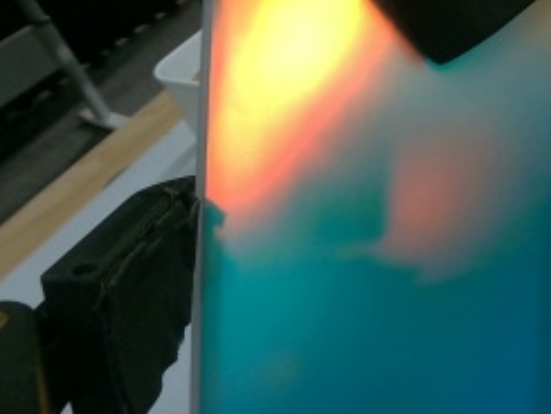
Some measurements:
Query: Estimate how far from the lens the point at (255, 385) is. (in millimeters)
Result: 85 mm
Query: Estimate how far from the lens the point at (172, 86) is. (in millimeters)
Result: 304 mm
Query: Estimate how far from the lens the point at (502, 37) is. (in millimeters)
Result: 77 mm
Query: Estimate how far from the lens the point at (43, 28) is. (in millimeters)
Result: 1561 mm
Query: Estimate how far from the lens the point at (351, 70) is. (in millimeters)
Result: 81 mm
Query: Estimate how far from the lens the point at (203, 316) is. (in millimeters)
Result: 88 mm
